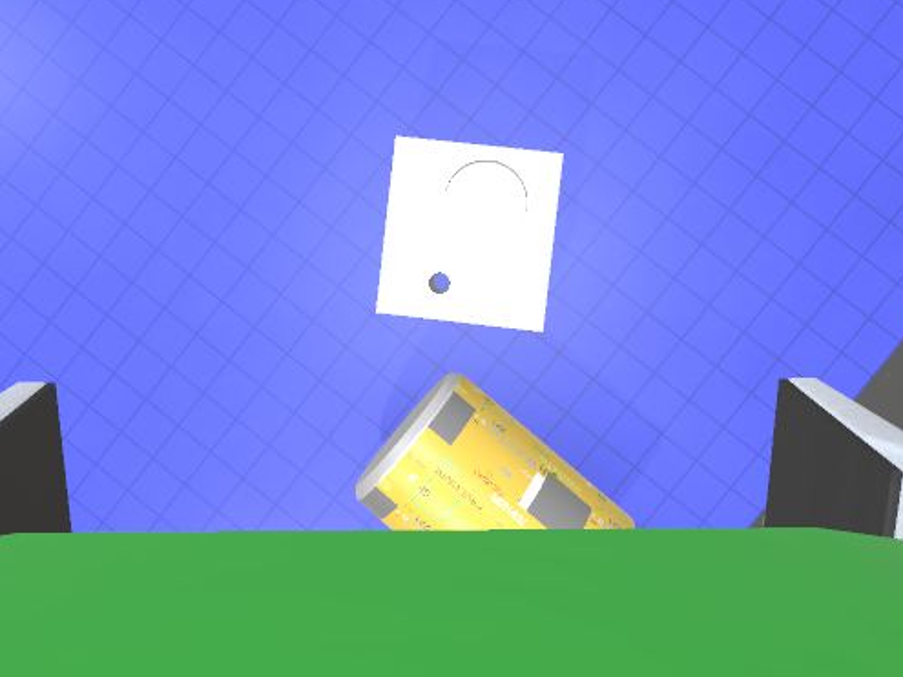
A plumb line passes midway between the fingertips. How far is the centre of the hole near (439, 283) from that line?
about 0.7 inches
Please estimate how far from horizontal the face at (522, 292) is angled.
about 0 deg
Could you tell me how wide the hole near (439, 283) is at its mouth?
about 0.4 inches
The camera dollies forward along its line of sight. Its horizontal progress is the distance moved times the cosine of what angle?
about 85 deg
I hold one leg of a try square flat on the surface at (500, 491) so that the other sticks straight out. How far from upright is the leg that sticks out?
about 22 deg
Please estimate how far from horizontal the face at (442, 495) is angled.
about 4 deg
